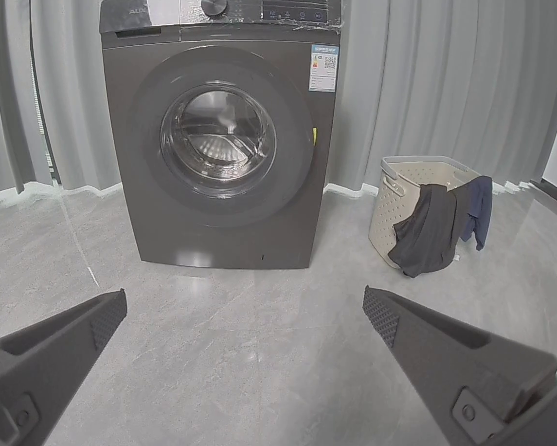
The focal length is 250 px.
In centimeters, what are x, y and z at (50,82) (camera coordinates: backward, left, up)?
(-78.1, 108.8, 62.5)

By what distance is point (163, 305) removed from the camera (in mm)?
724

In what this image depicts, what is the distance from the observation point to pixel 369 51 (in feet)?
3.158

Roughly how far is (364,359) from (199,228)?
590 millimetres

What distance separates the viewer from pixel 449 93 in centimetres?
114.3

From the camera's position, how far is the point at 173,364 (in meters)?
0.587

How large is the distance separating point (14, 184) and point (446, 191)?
1.953m

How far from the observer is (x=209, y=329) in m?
0.688

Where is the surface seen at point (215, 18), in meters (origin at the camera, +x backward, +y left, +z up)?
(-0.416, 0.123, 0.431)

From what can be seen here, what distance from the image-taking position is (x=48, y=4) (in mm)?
570

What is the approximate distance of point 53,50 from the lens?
0.708 metres

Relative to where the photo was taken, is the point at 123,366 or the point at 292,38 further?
the point at 123,366

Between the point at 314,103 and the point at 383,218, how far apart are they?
54.3cm

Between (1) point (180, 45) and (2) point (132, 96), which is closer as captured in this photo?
(1) point (180, 45)

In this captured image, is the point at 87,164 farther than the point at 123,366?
Yes

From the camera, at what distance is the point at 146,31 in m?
0.411

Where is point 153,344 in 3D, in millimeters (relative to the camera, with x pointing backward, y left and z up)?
(-618, 318, -341)

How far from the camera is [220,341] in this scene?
2.178 feet

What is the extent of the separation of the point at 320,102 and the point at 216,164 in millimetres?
325

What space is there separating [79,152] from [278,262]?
1159 millimetres

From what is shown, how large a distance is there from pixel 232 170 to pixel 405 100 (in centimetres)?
96.6

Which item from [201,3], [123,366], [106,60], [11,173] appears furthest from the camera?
[11,173]

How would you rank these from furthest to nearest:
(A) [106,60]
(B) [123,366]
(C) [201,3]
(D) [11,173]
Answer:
(D) [11,173]
(B) [123,366]
(A) [106,60]
(C) [201,3]
